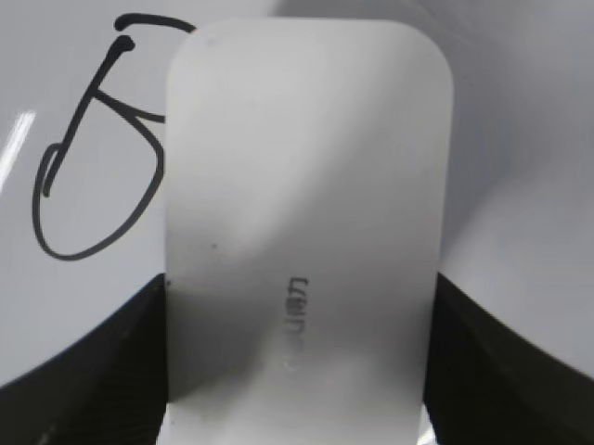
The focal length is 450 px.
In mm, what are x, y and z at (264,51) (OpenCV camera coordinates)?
(-7, -32, 95)

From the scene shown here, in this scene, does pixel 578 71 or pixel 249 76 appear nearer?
pixel 249 76

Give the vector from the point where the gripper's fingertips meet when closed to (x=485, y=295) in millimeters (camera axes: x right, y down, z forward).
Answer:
(70, 8, 48)

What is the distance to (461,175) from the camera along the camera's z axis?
0.163 metres

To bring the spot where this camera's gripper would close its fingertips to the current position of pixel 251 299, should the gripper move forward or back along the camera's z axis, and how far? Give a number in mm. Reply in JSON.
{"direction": "back", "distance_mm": 20}

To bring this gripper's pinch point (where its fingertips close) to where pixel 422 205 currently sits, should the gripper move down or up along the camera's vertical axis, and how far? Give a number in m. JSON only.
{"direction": "up", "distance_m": 0.026}

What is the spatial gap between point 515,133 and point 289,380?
0.380 ft

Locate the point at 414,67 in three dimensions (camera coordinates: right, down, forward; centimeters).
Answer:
(2.4, -2.9, 9.6)

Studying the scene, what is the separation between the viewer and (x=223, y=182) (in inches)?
3.86

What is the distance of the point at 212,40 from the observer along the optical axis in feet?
0.314

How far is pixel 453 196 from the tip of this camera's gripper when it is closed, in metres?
0.077

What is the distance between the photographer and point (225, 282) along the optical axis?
0.100m

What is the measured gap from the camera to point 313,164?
0.319 ft

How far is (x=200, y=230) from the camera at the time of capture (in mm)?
99

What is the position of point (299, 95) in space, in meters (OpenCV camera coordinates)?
(0.000, -0.023, 0.096)

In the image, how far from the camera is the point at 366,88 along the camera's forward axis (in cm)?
9.6

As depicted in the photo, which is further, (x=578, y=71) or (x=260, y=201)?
(x=578, y=71)

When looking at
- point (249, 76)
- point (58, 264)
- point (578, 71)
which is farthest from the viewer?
point (58, 264)

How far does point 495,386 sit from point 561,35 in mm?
130

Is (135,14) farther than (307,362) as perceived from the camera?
Yes

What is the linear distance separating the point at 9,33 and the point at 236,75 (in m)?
0.125

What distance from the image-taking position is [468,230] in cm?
16.6

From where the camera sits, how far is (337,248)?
0.325 ft

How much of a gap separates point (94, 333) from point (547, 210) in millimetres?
149

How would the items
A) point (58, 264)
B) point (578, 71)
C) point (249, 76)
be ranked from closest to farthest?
point (249, 76)
point (578, 71)
point (58, 264)

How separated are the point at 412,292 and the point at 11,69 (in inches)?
6.53

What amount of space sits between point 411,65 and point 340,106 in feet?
0.057
